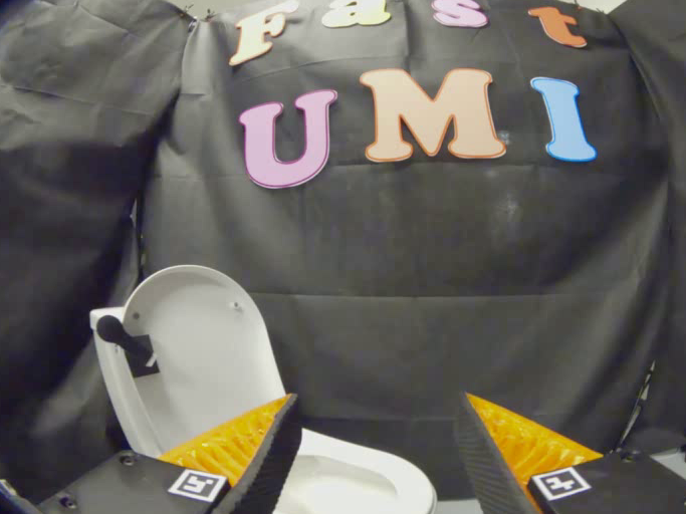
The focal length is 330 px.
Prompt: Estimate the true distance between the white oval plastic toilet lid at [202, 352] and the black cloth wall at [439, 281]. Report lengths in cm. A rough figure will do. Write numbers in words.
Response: fifty-seven centimetres

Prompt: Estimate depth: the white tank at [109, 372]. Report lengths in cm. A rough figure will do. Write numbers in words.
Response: forty-five centimetres

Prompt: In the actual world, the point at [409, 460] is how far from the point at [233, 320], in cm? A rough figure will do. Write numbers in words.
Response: sixty-eight centimetres

